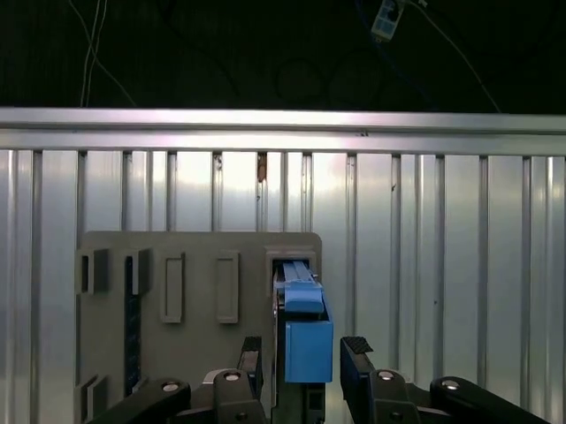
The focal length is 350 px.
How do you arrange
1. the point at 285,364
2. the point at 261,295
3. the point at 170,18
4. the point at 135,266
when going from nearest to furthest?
the point at 285,364, the point at 135,266, the point at 261,295, the point at 170,18

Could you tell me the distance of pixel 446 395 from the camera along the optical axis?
0.107m

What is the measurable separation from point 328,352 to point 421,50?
4.060 ft

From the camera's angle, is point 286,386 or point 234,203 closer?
point 286,386

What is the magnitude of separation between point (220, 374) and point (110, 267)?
0.737 ft

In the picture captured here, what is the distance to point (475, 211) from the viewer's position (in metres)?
0.315

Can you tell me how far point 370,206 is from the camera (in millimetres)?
314

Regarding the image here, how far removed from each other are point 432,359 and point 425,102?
102.9cm

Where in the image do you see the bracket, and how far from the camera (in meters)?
(305,300), 0.147 meters

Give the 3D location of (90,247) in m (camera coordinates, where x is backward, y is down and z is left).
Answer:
(-0.302, 0.028, 0.165)

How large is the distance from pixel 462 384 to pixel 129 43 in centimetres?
132.1

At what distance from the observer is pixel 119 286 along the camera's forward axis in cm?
30.0

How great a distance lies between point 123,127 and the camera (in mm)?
311

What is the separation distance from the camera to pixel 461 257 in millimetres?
314

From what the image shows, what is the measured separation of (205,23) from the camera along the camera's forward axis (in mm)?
1135

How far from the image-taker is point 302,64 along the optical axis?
3.721 ft

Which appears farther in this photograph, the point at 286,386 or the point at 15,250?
the point at 15,250

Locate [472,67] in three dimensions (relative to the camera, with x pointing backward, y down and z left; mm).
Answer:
(-1147, -491, -633)
